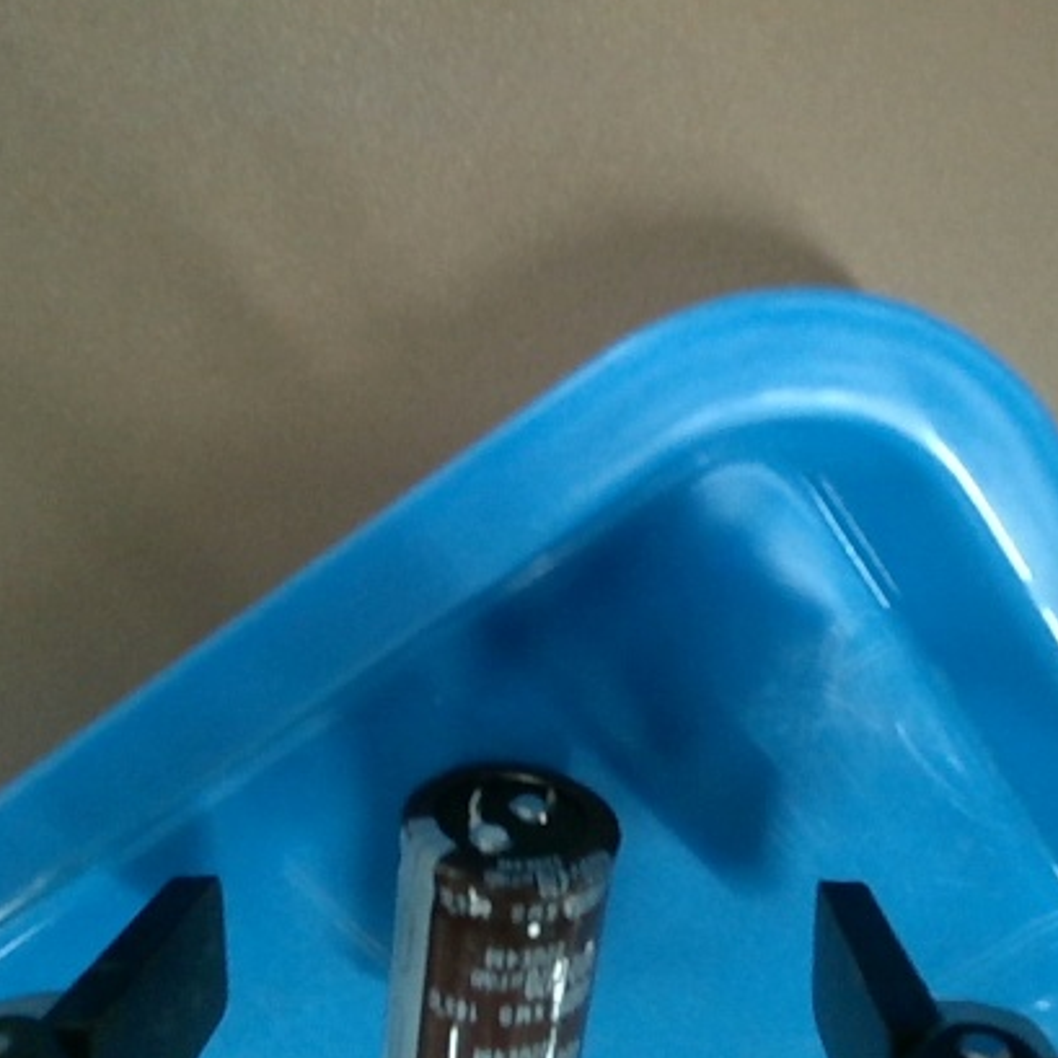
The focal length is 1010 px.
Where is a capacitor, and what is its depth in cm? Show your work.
Position in the image: (508, 844)
Opposite edges: (395, 951), (596, 966)
Span in the image = sqrt((596 - 395)^2 + (966 - 951)^2) = 202 px
Actual span ≈ 2.7 cm
Distance = focal length * actual span / span in the image = 1010 * 2.7 / 202 = 13.5 cm
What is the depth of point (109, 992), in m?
0.119
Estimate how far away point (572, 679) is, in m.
0.147
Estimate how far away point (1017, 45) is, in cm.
12.6
